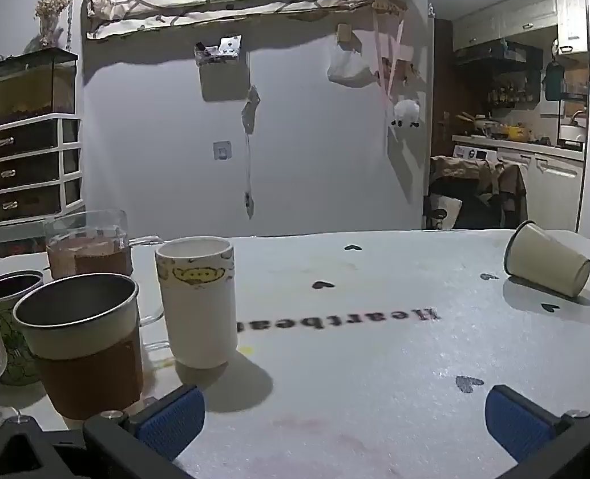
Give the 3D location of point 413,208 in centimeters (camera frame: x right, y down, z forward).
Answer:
(40.6, -10.9, 142.6)

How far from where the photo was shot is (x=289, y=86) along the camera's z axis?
50.77 inches

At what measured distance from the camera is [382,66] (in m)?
1.28

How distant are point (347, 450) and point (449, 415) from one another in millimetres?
84

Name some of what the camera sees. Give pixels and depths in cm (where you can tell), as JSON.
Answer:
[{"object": "glass mug", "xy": [89, 247]}, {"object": "white cartoon cup", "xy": [198, 301], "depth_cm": 32.4}, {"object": "brown-sleeved metal cup", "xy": [81, 344], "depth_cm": 20.8}]

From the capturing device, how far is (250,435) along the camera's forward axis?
26.7 cm

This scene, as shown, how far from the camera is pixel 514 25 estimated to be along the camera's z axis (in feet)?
7.83

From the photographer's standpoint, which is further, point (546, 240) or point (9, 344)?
point (546, 240)

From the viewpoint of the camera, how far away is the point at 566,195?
6.535 ft

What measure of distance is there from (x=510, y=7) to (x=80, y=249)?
10.227 feet

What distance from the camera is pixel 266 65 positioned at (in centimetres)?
126.3

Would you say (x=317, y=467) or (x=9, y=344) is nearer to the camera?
(x=317, y=467)

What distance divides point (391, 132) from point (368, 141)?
3.34 inches

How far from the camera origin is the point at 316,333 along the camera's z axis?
412mm

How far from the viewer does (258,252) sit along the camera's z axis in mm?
676

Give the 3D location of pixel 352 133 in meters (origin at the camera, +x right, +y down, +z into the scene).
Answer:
(0.181, -0.347, 1.346)

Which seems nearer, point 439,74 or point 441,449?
point 441,449

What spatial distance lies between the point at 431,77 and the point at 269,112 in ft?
1.85
